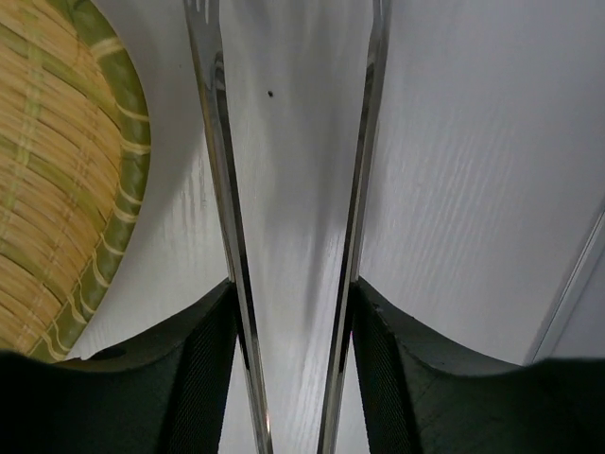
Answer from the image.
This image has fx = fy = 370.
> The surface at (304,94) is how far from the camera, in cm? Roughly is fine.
15 cm.
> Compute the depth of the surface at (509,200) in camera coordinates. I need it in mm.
164 mm.
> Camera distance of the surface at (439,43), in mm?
138 mm.
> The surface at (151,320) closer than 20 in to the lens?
Yes.
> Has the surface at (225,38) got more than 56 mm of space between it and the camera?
Yes.
